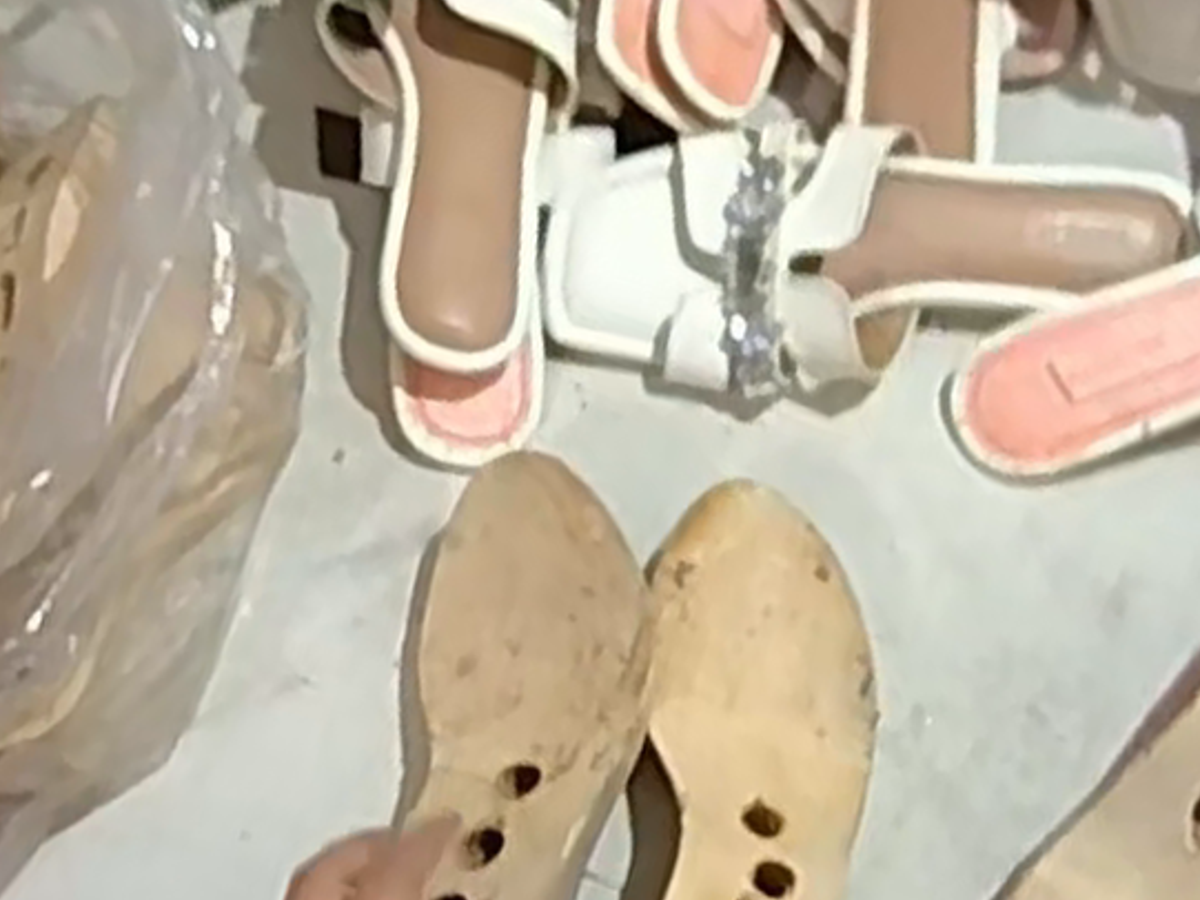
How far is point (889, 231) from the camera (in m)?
0.636
